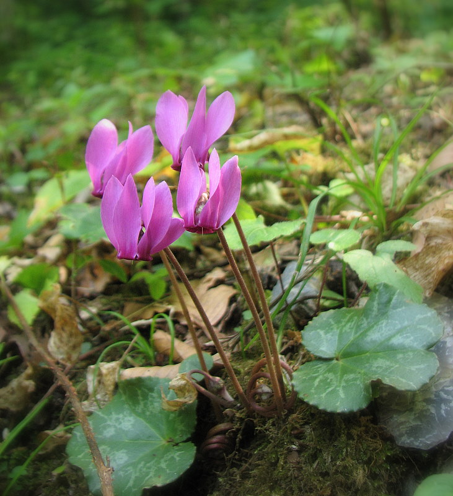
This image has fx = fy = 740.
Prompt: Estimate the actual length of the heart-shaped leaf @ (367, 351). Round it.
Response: 5 cm

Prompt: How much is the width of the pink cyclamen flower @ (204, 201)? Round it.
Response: 2 cm

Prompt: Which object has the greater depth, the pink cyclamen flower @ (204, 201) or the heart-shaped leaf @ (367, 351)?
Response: The heart-shaped leaf

